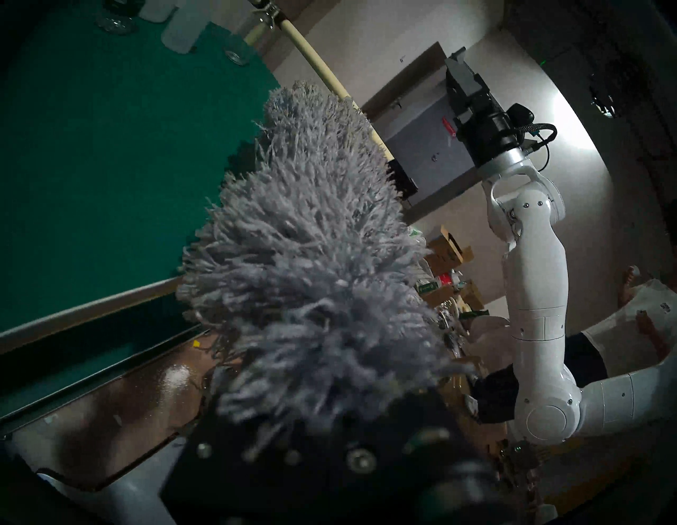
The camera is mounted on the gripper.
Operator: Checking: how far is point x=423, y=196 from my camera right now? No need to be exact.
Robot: 5.74 m
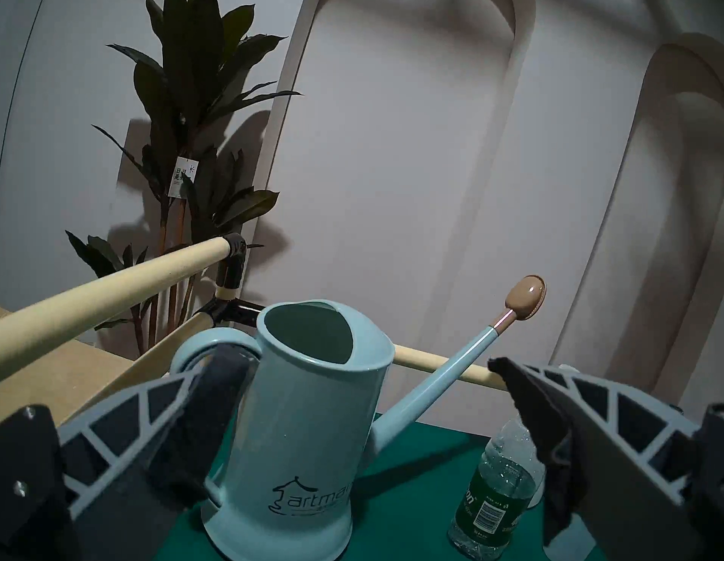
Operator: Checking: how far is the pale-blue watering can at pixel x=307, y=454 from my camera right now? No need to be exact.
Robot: 0.26 m
